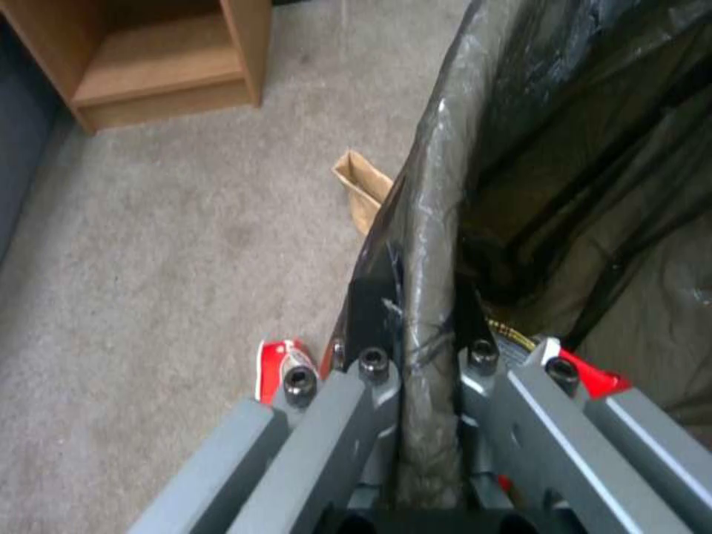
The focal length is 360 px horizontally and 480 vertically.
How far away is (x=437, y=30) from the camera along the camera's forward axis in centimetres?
80.4

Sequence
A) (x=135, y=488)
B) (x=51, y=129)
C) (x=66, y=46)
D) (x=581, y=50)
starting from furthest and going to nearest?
(x=51, y=129)
(x=66, y=46)
(x=135, y=488)
(x=581, y=50)

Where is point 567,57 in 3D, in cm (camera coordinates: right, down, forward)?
(8.7, -6.7, 14.8)

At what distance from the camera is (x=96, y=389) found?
548mm

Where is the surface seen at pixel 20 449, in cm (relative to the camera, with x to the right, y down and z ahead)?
(-48.7, 18.9, 52.2)

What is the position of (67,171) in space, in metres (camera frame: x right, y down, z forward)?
(-0.613, -0.165, 0.760)

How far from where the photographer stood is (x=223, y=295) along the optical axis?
587 millimetres

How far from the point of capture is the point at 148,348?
564 mm

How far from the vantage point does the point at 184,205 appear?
681 mm

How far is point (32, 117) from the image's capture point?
75.2cm

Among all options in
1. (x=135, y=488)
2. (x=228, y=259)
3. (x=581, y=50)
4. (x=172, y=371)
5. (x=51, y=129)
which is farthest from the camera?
(x=51, y=129)

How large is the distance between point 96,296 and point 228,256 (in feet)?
0.772

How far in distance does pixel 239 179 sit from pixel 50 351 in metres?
0.374

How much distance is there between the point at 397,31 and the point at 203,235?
0.548 meters

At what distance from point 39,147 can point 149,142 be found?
241 mm

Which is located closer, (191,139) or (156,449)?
(156,449)

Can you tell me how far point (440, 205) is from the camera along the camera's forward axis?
0.348 ft

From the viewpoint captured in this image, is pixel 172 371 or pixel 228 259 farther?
pixel 228 259

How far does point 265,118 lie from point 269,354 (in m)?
0.413

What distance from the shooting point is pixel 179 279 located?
0.612 metres

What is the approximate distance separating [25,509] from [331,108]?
68.0 centimetres

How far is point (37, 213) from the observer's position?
720 mm
